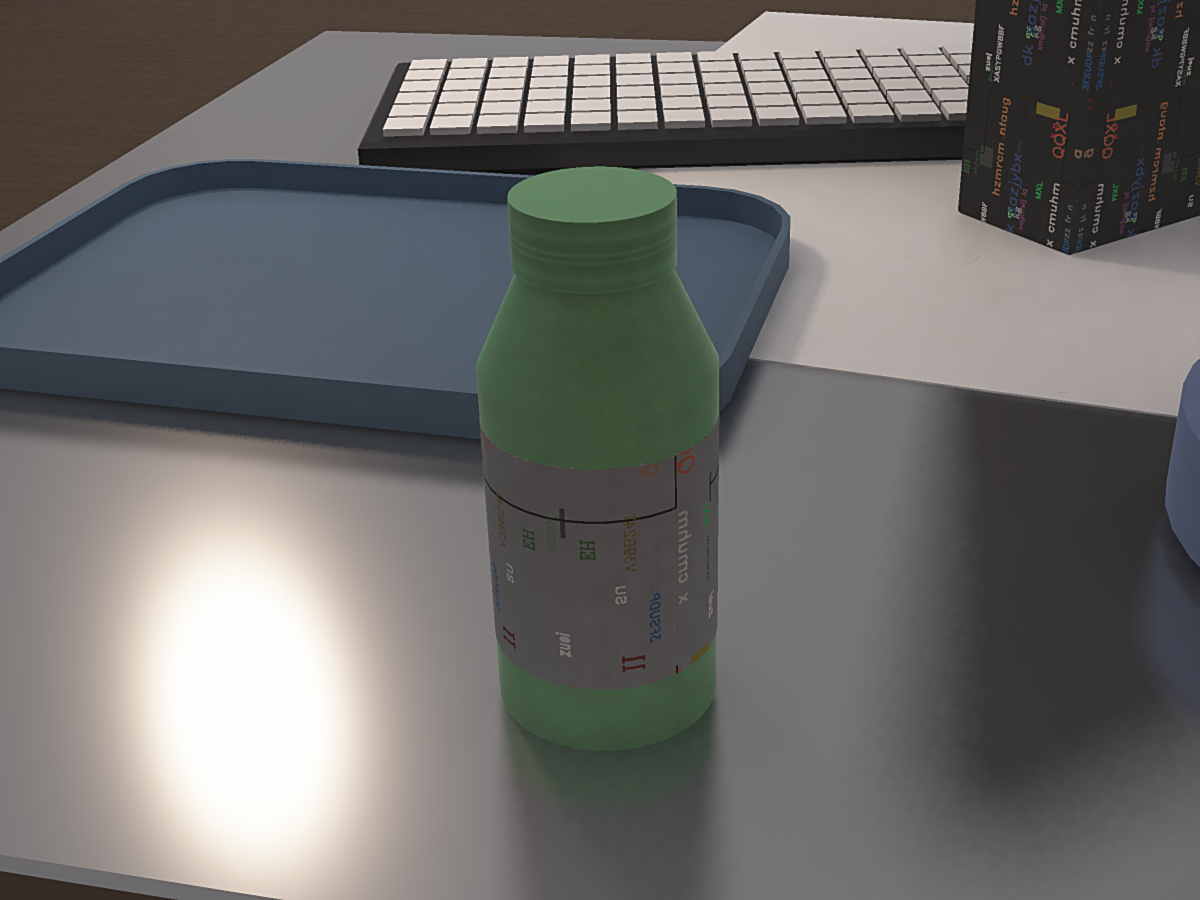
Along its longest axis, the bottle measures 4.4 inches.
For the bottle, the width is 1.7 inches.
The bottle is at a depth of 10.7 inches.
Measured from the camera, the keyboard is 24.9 inches away.
